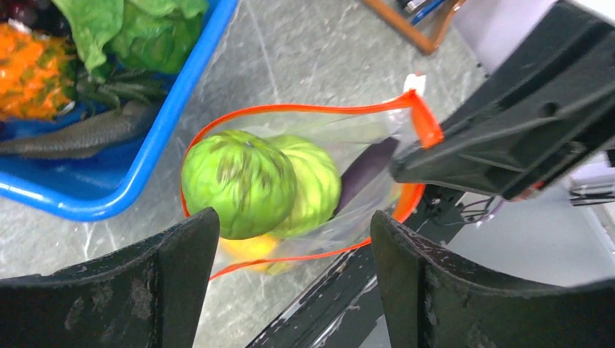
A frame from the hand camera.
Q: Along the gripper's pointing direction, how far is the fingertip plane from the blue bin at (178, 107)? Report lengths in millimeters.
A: 162 mm
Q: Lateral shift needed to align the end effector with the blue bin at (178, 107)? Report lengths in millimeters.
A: Left by 120 mm
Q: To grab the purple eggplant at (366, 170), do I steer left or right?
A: Right
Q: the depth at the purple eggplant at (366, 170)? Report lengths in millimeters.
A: 216 mm
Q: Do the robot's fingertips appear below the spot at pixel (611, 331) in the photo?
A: No
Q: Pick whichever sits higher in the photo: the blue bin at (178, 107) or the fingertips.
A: The blue bin at (178, 107)
